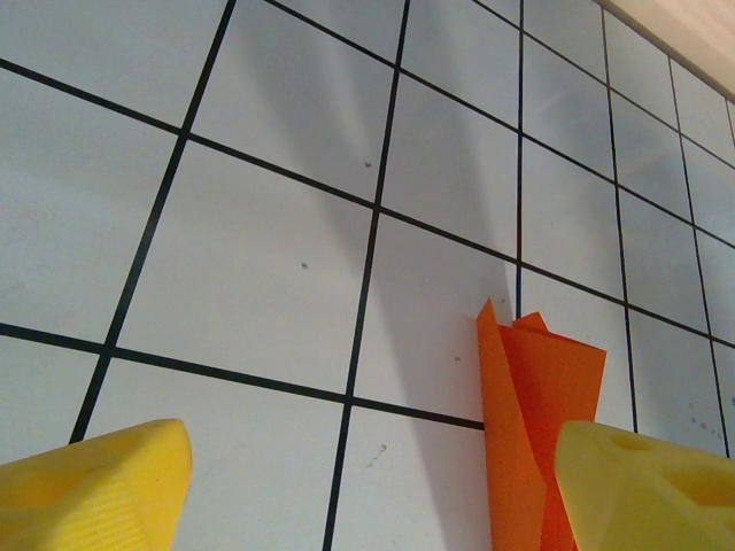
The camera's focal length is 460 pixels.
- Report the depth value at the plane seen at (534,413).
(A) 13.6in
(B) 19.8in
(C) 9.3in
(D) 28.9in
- (C) 9.3in
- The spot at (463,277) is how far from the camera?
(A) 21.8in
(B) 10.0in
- (B) 10.0in
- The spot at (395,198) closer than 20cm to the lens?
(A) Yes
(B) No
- (B) No
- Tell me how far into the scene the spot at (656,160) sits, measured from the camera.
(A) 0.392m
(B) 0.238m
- (A) 0.392m
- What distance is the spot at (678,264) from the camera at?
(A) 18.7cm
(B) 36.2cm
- (B) 36.2cm
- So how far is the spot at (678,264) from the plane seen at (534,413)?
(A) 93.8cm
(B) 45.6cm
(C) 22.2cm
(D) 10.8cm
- (C) 22.2cm
